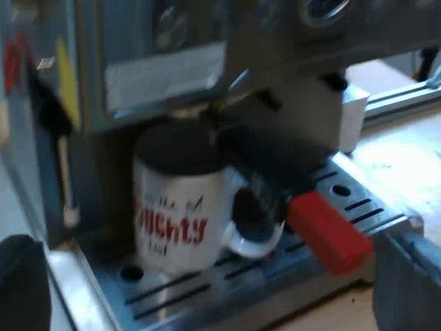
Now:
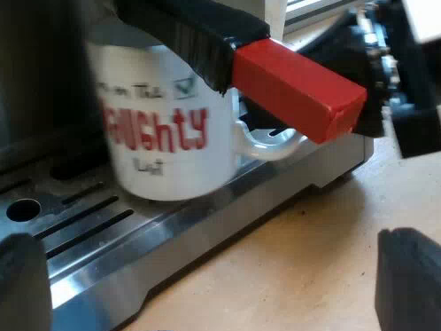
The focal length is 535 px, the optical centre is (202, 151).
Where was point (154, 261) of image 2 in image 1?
[223, 327]
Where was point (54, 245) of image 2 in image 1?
[150, 305]
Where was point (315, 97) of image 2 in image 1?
[336, 245]
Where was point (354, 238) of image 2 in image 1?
hidden
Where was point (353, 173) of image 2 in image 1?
hidden
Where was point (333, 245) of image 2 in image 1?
out of view
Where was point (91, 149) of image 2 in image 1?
hidden
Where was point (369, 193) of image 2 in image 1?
hidden
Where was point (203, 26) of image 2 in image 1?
[270, 178]
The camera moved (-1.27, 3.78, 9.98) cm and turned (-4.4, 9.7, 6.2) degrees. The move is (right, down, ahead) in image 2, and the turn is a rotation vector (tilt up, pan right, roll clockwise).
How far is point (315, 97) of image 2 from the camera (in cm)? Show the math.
In image 1: (336, 245)
Lens distortion: small
With the camera's turn undone = (336, 245) rotated by (4.4, -9.7, -6.2) degrees = (249, 191)
Disparity in y = 191 - 97 = 94 px
Pixels from centre = 191 - 151 = 40 px
Depth = (focal length × move down - pixels from centre × move ahead) / disparity = (535 × 3.78 - 40 × 9.98) / 94 = (2022.3 - 399.2) / 94 = 1623.1 / 94 = 17.3 cm
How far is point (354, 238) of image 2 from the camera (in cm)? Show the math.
In image 1: hidden, so can't triangulate
Estimated depth ≈ 38.7 cm
